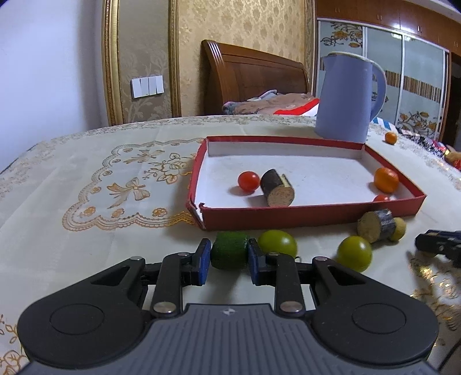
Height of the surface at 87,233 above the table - 0mm.
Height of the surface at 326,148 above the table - 21mm.
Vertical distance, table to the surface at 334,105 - 88mm.
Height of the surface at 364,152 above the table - 23mm.
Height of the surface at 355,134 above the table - 29mm.
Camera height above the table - 149mm.
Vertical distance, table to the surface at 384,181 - 22mm.
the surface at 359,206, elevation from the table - 29mm.
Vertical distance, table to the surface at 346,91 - 131mm.
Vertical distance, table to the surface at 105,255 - 0mm.
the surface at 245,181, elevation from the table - 18mm.
